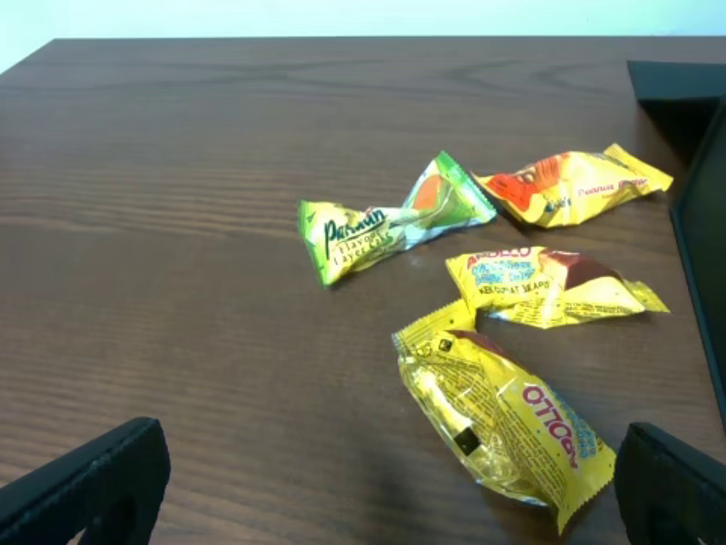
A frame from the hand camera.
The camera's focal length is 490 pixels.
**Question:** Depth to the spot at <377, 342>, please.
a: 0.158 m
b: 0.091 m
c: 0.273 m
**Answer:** c

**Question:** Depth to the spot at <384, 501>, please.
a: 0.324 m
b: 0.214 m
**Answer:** b

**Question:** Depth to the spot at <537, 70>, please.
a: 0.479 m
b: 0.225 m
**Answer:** a

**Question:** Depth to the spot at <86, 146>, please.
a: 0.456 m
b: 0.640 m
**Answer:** a

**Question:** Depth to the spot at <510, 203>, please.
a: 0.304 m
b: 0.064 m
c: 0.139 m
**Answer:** a

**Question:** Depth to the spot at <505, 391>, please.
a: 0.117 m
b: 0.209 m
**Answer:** b

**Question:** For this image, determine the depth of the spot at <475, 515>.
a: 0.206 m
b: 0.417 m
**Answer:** a

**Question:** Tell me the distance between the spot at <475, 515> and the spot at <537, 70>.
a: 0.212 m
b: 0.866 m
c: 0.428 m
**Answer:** c

